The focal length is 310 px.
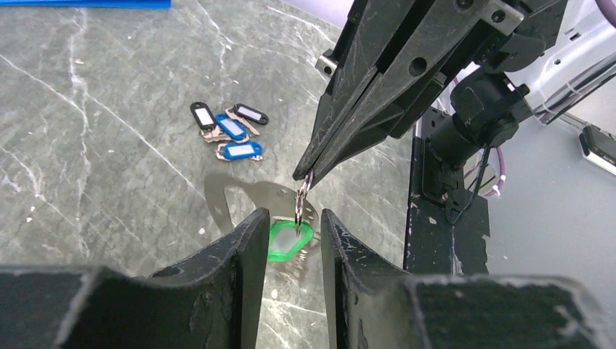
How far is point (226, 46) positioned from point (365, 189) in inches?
11.85

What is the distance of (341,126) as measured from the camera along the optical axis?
158 mm

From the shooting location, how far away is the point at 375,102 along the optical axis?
0.513ft

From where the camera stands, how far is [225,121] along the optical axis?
39.0cm

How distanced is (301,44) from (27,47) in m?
0.371

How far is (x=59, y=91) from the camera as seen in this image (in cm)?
34.6

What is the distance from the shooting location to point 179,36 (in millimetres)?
455

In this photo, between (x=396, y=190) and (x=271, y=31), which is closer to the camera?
(x=396, y=190)

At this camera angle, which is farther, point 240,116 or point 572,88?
point 572,88

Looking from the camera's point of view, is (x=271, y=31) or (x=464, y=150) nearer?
(x=464, y=150)

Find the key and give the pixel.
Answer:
(290,243)

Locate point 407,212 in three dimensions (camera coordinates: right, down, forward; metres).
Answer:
(0.132, 0.047, 0.411)

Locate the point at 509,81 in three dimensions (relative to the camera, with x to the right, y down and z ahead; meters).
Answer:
(0.237, -0.112, 0.364)

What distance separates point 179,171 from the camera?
0.340 m

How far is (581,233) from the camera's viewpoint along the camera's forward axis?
495 mm

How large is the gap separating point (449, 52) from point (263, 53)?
1.269ft

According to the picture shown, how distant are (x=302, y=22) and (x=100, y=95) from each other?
14.56 inches

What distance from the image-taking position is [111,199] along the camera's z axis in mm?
302
